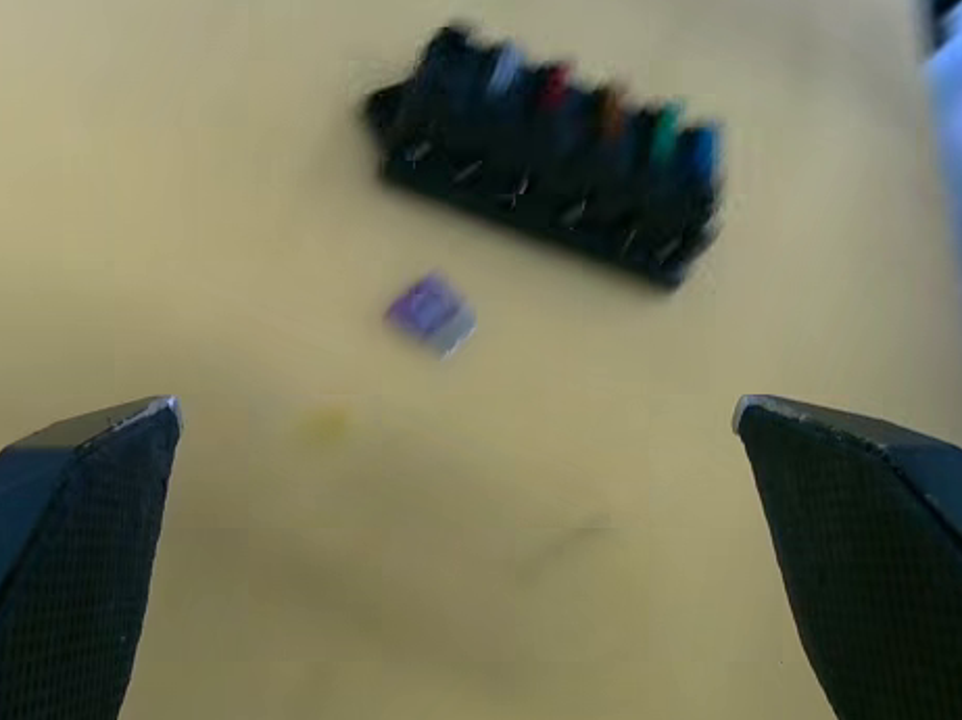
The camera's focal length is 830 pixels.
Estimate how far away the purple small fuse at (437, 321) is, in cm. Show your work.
Physical size ≈ 2.0 cm
Edges: (406, 290), (459, 343)
Size in pixels = √((459 - 406)² + (343 - 290)²) = 75 px
Distance from the camera = focal length × physical size / size in pixels = 830 × 2.0 / 75 = 22.1 cm
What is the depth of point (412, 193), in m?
0.240
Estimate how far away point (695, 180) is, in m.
0.233
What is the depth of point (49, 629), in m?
0.065
